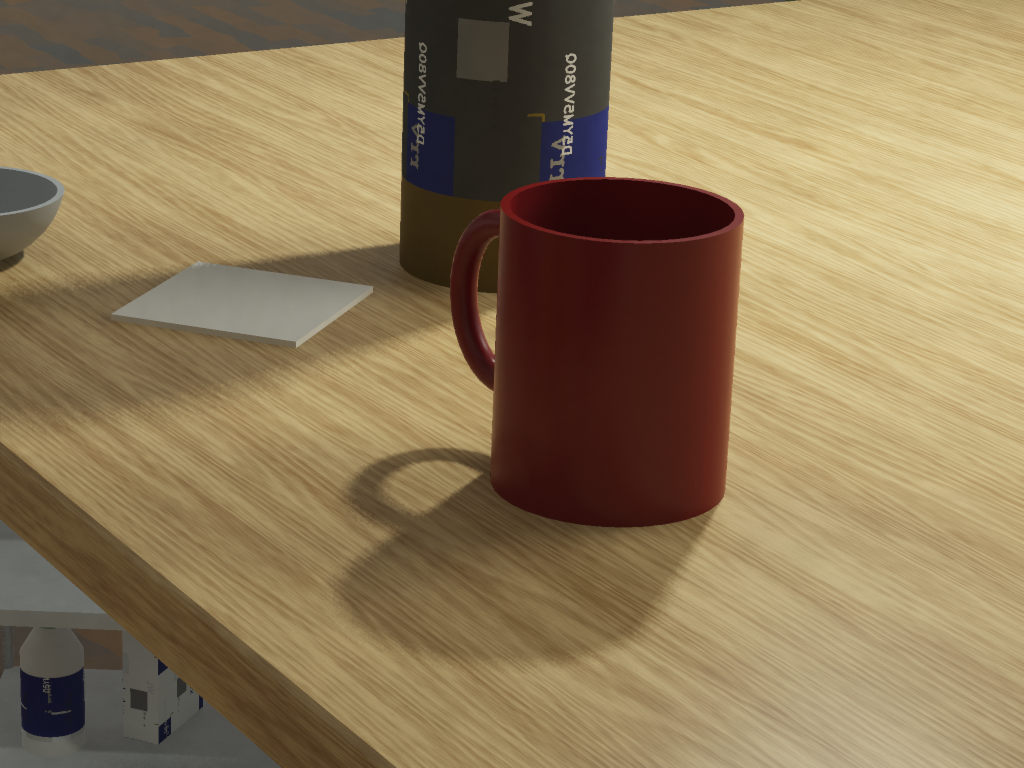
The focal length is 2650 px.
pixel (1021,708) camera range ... 76 cm
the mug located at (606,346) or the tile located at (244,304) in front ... the mug
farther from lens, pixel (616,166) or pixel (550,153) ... pixel (616,166)
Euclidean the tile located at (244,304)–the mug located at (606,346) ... 26 cm
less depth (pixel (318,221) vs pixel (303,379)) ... pixel (303,379)
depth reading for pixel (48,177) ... 116 cm
